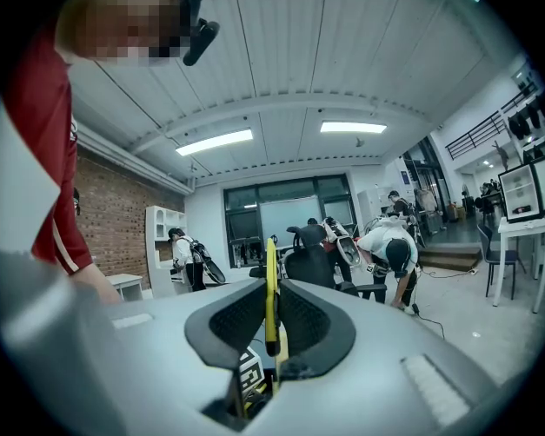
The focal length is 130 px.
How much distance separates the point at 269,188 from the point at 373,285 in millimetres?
3155

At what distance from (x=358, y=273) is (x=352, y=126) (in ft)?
9.001

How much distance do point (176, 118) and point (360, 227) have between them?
4.328m

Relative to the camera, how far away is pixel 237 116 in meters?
1.585

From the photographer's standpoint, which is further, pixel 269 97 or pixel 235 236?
pixel 235 236

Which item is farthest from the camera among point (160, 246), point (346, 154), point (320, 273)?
point (346, 154)

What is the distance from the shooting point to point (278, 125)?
187.1 centimetres

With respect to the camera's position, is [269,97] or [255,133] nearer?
[269,97]

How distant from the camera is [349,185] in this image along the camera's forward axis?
3.184m

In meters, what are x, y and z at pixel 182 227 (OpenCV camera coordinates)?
(-2.133, 0.226, 2.779)

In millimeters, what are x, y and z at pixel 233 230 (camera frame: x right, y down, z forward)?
(-1046, 340, 3422)

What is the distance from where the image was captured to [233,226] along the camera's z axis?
11.263 ft

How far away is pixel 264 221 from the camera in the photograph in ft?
11.102

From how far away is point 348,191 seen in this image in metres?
3.292

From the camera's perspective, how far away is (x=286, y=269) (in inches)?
24.85

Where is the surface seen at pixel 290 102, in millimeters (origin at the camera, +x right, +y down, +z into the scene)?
(221, -1419, 1285)

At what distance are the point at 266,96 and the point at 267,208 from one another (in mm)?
2481

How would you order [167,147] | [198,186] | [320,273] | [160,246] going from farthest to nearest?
[198,186], [160,246], [167,147], [320,273]

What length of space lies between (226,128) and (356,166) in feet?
10.677

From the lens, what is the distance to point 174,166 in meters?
2.419

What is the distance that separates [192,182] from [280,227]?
262.5cm

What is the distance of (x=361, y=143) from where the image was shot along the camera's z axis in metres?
1.875

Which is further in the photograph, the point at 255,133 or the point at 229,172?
the point at 229,172
